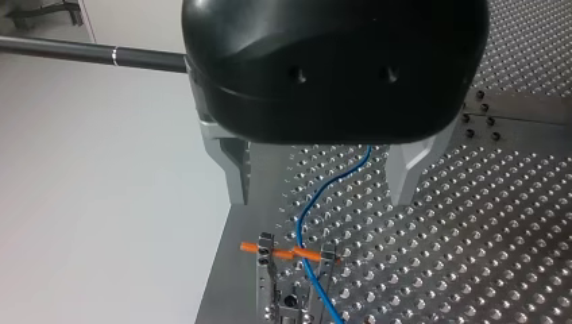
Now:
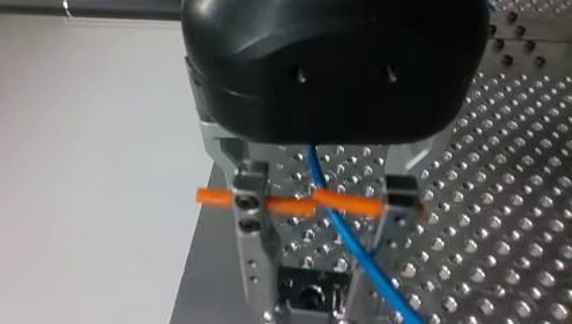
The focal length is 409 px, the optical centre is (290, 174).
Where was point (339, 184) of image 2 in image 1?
[325, 227]
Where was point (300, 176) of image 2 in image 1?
[296, 218]
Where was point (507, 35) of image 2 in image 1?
[474, 111]
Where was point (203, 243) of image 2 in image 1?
[220, 266]
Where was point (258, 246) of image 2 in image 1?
[266, 271]
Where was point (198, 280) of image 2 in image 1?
[216, 293]
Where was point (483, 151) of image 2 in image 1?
[439, 209]
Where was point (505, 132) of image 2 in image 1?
[458, 194]
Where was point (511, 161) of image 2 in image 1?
[459, 218]
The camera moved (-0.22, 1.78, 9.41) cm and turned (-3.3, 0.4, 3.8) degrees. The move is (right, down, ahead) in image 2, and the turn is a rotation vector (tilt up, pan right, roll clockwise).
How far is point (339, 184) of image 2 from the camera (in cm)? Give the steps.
In image 1: (325, 227)
Lens distortion: small
Without the rotation = (325, 227) rotated by (3.3, -0.4, -3.8) degrees = (325, 201)
Parallax in y = 201 − 184 = 17 px
Pixels from centre = 201 − 174 = 27 px
Depth = (focal length × move down − pixels from centre × move ahead) / parallax = (409 × 1.78 − 27 × 9.41) / 17 = (728.02 − 254.07) / 17 = 473.95 / 17 = 27.9 cm
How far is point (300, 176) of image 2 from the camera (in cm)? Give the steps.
In image 1: (296, 218)
Lens distortion: small
Without the rotation = (296, 218) rotated by (3.3, -0.4, -3.8) degrees = (295, 194)
Parallax in y = 194 − 176 = 18 px
Pixels from centre = 194 − 174 = 20 px
Depth = (focal length × move down − pixels from centre × move ahead) / parallax = (409 × 1.78 − 20 × 9.41) / 18 = (728.02 − 188.2) / 18 = 539.82 / 18 = 30.0 cm
